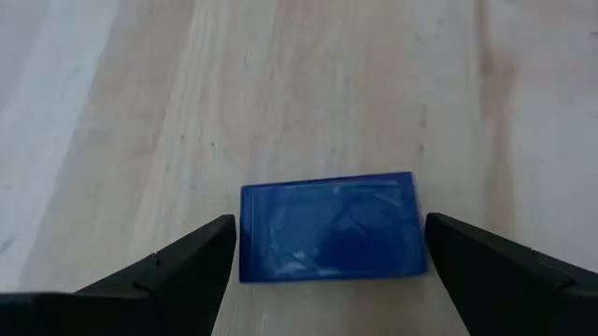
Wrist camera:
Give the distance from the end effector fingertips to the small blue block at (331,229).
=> 0.7 centimetres
